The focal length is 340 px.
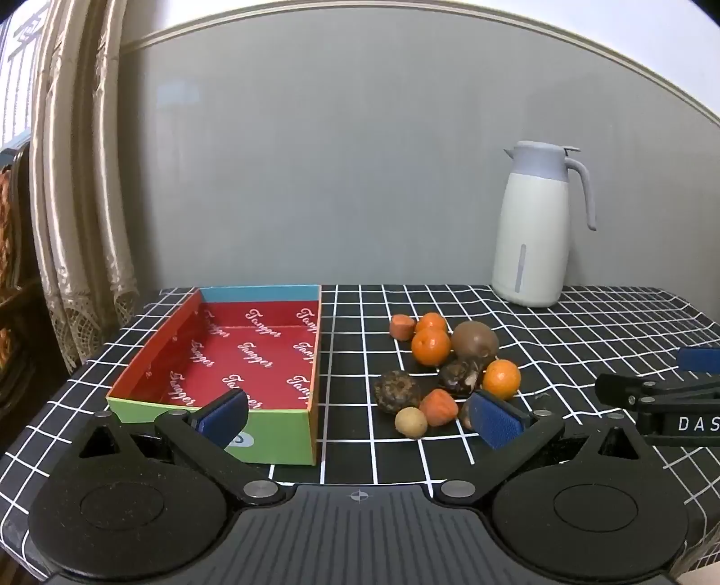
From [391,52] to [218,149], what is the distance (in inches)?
14.30

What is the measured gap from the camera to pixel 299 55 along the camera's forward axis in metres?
0.466

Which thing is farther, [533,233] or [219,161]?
[219,161]

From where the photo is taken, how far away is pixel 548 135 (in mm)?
511

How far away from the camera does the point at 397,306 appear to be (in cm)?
51.6

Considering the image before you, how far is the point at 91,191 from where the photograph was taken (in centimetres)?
47.8

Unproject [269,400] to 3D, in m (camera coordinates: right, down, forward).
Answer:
(-0.087, 0.087, 0.306)

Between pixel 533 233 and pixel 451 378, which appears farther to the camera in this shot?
pixel 533 233

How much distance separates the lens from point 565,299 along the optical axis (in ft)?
1.764

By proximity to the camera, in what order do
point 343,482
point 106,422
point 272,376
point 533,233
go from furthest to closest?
point 533,233 > point 272,376 > point 343,482 > point 106,422

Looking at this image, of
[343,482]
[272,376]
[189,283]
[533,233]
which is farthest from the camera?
[189,283]

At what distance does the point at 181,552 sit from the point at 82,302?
678 millimetres

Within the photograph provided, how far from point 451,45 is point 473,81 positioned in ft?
0.269

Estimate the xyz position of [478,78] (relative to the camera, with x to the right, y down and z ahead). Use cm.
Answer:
(21.4, -42.0, 47.7)

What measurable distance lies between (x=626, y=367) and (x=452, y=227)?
38.8 centimetres

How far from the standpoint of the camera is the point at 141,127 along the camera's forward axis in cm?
50.6

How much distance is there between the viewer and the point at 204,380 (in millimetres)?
326

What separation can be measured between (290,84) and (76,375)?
571mm

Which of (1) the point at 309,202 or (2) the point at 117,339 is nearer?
(2) the point at 117,339

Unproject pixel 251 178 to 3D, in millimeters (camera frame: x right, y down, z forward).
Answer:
(-199, -241, 560)

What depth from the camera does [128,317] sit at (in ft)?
1.894

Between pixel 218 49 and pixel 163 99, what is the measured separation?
0.148 metres

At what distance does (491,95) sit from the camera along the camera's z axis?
0.489 meters
